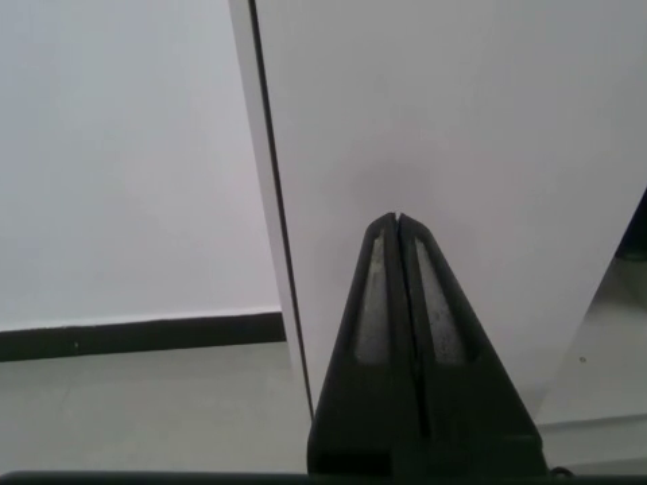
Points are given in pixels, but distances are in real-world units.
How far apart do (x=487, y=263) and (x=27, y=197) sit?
56.7cm

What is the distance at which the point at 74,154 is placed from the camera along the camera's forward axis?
553 mm

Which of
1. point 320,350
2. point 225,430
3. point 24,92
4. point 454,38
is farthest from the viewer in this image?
point 225,430

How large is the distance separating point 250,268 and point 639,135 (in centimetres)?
52.6

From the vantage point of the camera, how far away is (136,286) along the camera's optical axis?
687 mm

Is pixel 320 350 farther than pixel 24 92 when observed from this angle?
No

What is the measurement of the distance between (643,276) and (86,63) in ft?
2.51

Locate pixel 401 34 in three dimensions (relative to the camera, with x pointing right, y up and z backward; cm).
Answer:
(3.7, 9.8, -20.7)

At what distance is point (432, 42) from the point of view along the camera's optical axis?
21.0cm

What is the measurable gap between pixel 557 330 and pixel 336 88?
0.28 metres

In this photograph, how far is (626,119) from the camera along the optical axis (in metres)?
0.24

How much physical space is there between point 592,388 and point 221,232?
1.725 ft

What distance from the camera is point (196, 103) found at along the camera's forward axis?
512mm

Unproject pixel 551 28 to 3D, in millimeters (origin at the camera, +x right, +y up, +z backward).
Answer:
(111, 104, -207)

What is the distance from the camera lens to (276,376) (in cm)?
71.5

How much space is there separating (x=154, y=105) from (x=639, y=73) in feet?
1.53

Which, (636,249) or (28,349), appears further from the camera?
(28,349)

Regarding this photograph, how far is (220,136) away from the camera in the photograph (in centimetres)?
53.8

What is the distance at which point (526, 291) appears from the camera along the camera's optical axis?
326 millimetres

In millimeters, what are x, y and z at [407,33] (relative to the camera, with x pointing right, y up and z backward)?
(40, 99, -207)

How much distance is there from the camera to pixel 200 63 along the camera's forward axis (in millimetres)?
486

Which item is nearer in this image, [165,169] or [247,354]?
[165,169]

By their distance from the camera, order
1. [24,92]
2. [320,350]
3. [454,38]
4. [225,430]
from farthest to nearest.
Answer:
[225,430], [24,92], [320,350], [454,38]
